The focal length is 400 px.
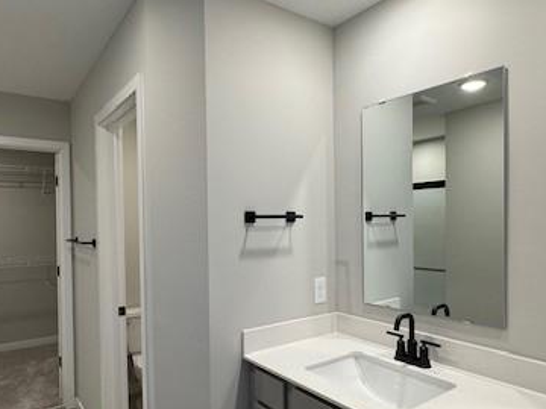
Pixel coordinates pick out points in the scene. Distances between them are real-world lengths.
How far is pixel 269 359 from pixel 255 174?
812 millimetres

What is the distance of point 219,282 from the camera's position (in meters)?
1.65

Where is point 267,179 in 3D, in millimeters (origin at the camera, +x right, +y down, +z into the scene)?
(-29, -108, 1840)

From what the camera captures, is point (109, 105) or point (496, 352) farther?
point (109, 105)

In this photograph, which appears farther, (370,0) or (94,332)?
(94,332)

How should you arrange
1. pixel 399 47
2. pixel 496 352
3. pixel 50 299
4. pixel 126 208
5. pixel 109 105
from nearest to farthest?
pixel 496 352 < pixel 399 47 < pixel 109 105 < pixel 126 208 < pixel 50 299

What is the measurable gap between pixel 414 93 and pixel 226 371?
1.46 metres

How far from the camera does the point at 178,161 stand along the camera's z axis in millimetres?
1672

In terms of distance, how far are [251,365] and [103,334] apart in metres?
1.15

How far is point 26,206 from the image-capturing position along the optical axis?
4706mm

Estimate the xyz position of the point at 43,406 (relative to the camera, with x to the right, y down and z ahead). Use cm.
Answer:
(-194, 171, 314)

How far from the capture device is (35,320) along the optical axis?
15.5ft

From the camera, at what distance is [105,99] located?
2325 millimetres

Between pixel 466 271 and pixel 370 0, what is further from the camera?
pixel 370 0

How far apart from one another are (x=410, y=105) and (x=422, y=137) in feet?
0.51

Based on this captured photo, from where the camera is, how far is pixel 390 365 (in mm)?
1625

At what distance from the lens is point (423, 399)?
59.3 inches

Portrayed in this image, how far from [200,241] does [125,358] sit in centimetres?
128

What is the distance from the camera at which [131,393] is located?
10.8 feet

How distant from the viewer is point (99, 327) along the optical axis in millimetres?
2430

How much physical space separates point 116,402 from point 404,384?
1759 mm

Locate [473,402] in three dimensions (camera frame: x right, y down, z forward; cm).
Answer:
(66, 65, 129)

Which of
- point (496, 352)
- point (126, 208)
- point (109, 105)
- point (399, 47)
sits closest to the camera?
point (496, 352)
